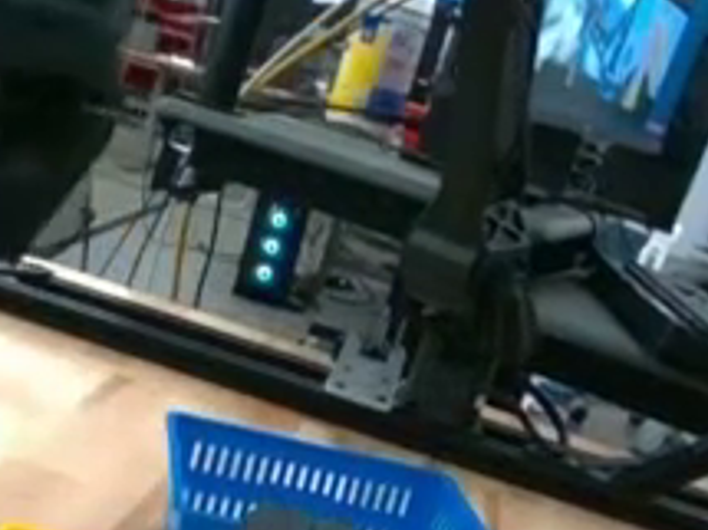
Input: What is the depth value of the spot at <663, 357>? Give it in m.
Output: 0.757 m
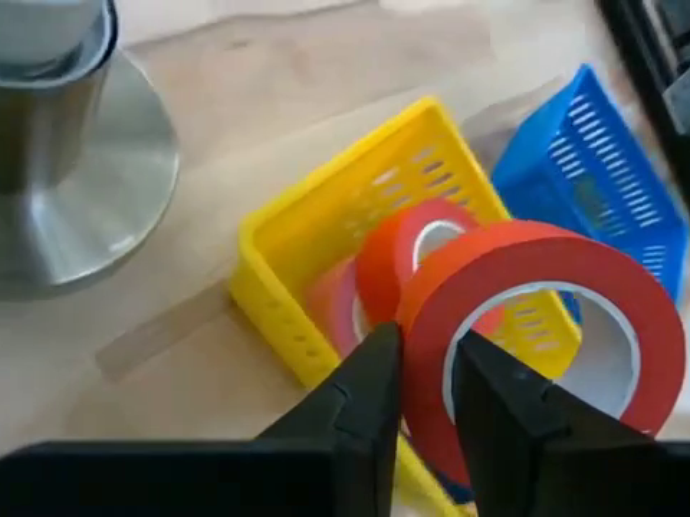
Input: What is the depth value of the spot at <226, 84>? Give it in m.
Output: 0.207 m
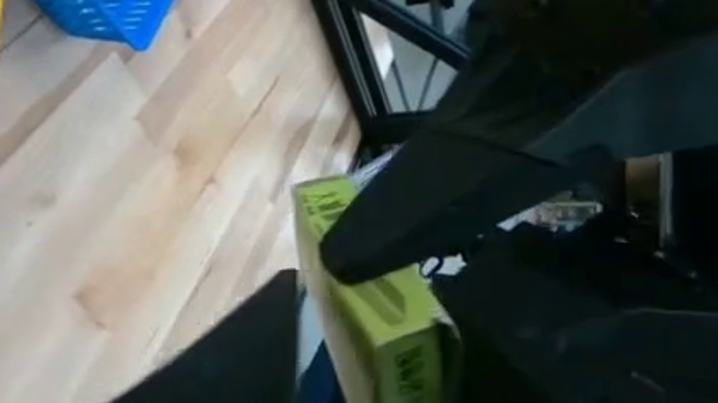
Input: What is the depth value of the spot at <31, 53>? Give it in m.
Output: 0.306 m
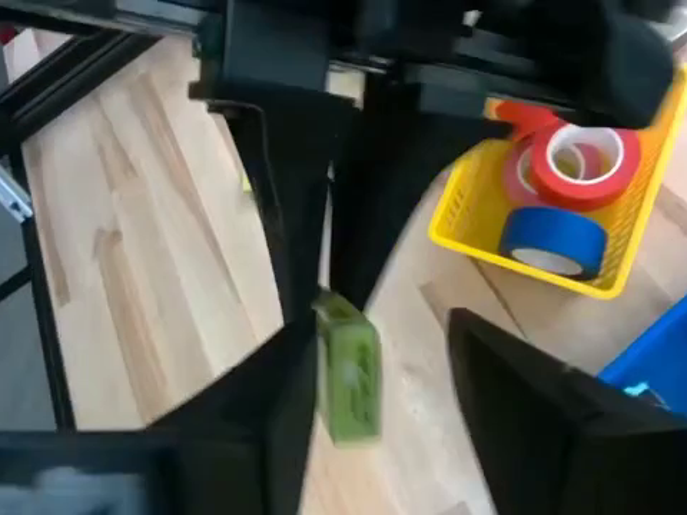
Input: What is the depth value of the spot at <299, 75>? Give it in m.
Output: 0.104 m
